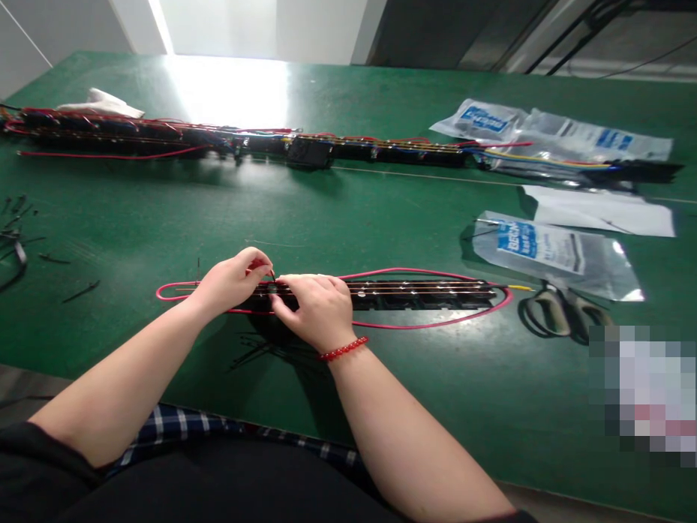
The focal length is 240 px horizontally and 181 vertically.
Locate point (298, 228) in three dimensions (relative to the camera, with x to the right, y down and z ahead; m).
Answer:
(-0.092, -0.082, 0.439)

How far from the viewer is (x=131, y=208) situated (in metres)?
0.37

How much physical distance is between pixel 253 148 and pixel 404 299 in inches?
21.28

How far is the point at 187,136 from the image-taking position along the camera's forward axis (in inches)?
17.11

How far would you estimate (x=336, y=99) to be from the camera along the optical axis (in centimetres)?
68.7

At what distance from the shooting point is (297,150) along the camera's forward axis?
50.2 centimetres

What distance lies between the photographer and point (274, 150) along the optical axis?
55.1cm

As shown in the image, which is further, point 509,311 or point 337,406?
point 509,311

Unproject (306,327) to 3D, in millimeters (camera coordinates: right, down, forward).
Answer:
(-51, 105, 289)

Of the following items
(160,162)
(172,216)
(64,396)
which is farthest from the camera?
(160,162)

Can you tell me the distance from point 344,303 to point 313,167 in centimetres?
41.1

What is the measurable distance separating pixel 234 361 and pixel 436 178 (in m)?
0.60

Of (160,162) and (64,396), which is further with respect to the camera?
(160,162)

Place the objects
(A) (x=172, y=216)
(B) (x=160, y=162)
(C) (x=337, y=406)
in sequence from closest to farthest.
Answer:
(C) (x=337, y=406) → (A) (x=172, y=216) → (B) (x=160, y=162)

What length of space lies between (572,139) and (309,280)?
0.75 m

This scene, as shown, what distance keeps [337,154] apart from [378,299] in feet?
1.38

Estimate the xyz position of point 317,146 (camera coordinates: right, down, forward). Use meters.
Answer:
(-0.065, -0.321, 0.508)

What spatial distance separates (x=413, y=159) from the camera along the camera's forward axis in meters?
0.60

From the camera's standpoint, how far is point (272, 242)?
1.337 feet

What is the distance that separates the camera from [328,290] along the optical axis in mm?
317

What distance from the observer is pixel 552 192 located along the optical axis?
0.62 metres

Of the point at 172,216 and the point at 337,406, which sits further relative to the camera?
the point at 172,216

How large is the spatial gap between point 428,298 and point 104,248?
1.799ft
